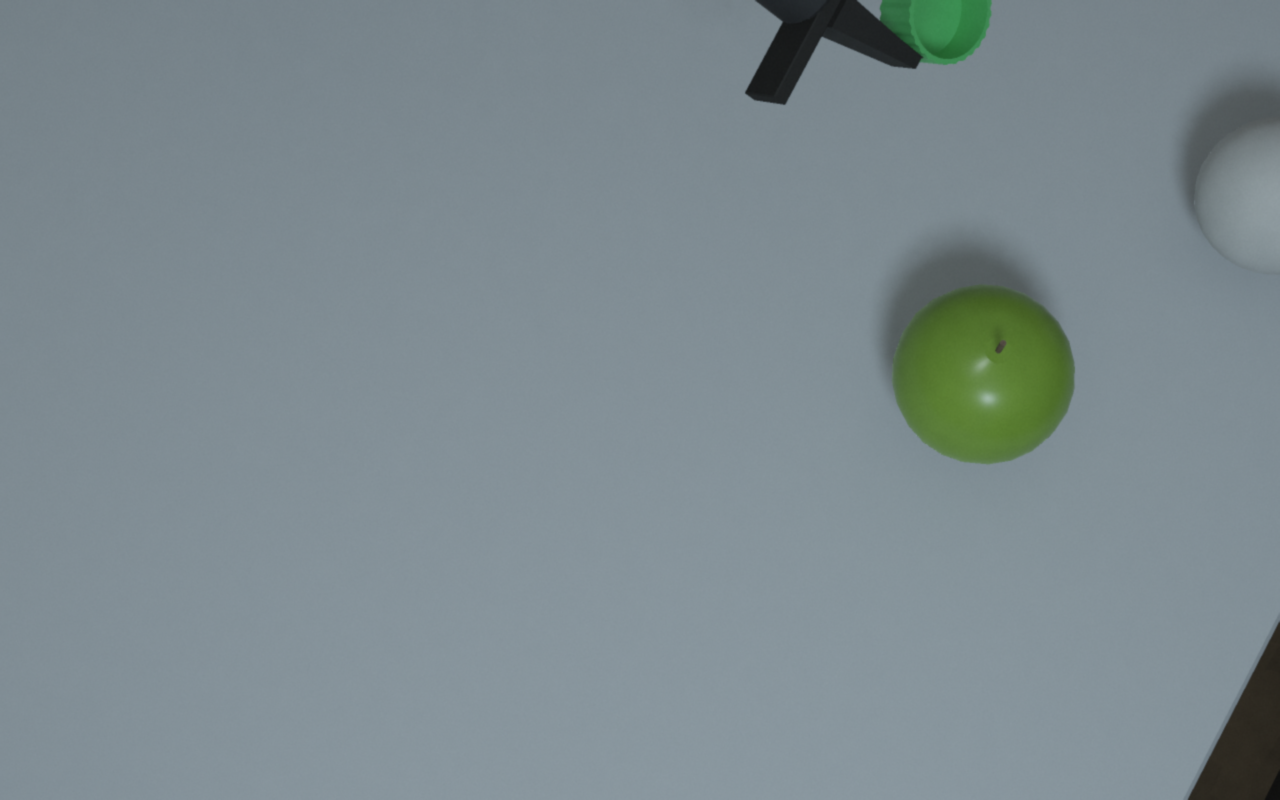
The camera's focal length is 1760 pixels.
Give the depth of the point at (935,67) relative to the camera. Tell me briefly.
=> The point at (935,67) sits 80.4 centimeters from the camera.
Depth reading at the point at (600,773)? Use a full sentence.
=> The range from the camera to the point at (600,773) is 72.3 centimeters.
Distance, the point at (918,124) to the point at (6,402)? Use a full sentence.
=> Between the point at (918,124) and the point at (6,402), the distance is 42.1 centimeters.
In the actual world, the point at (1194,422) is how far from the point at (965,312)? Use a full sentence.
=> In the real scene, the point at (1194,422) and the point at (965,312) are separated by 12.9 centimeters, point to point.
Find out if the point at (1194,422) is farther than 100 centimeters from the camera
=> no
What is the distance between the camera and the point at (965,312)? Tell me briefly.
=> The point at (965,312) is at a depth of 70.7 centimeters.
